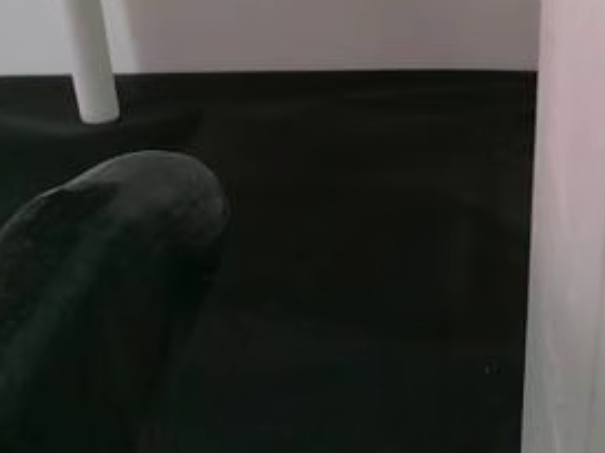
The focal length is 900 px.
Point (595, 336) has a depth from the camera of 2.7 inches.
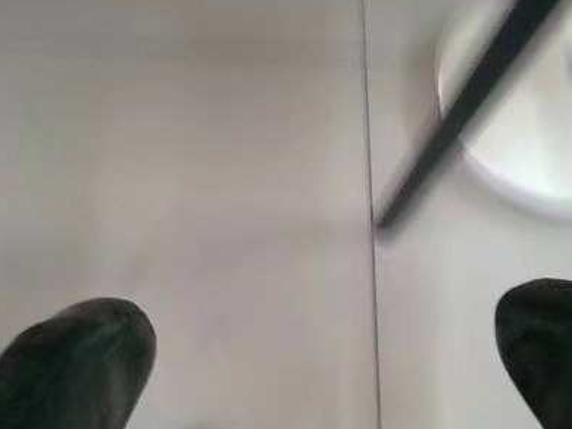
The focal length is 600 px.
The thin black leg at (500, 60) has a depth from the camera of 12.2 inches.
